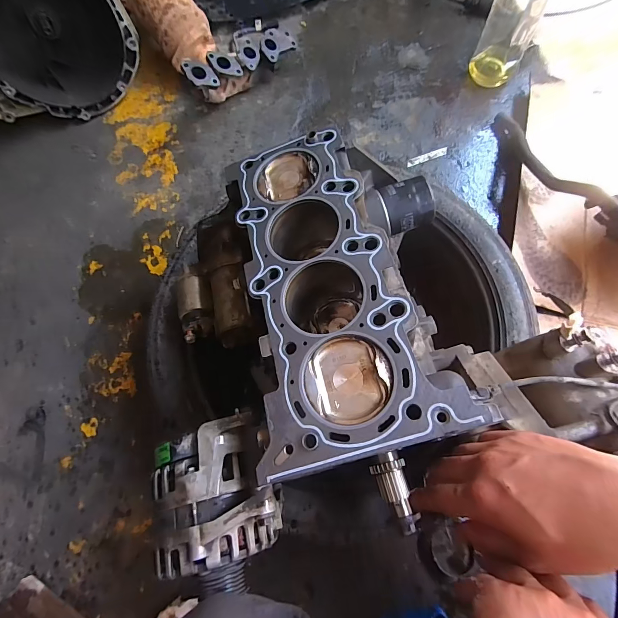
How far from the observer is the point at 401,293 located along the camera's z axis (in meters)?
0.296

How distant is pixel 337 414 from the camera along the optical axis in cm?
27.3

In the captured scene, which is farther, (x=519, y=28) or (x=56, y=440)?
(x=519, y=28)

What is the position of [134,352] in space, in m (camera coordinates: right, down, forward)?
(-0.365, 0.091, 0.705)

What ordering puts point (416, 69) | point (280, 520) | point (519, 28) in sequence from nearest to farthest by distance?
point (280, 520) → point (519, 28) → point (416, 69)

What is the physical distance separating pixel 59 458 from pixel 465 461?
72.5cm

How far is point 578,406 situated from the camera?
14.03 inches

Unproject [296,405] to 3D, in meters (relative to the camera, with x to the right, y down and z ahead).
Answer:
(-0.011, 0.080, 0.280)

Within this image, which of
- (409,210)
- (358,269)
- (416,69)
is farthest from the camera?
(416,69)

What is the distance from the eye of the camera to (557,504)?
210 millimetres

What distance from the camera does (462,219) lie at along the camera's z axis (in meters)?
0.588

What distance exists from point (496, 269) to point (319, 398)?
0.432 metres

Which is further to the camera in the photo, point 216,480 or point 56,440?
point 56,440

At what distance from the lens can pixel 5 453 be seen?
0.661 metres

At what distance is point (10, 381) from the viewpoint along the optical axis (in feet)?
2.298

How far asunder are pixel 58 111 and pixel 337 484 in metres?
1.065

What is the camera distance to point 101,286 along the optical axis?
0.751 metres

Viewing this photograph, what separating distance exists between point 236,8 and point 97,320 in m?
0.939

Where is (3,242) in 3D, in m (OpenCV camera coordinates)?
(-0.709, -0.155, 0.784)

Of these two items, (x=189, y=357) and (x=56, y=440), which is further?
(x=56, y=440)

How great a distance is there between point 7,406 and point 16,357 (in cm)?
10.0

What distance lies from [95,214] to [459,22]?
1.095 meters

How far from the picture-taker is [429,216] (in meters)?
0.464
